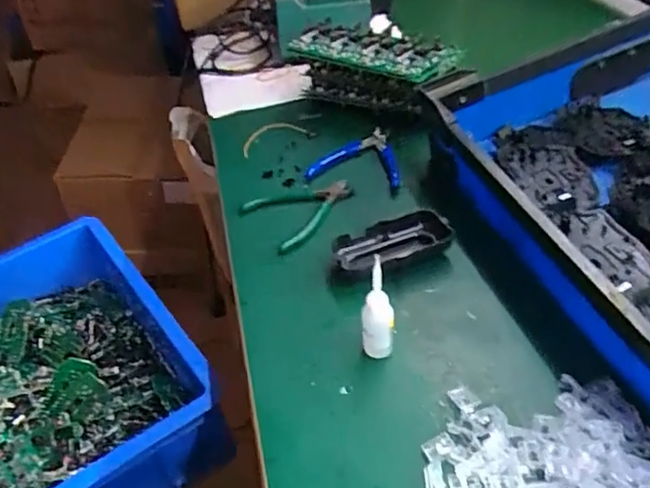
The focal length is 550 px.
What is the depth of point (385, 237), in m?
0.515
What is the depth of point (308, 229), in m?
0.604
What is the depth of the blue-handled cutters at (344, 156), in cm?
65.6
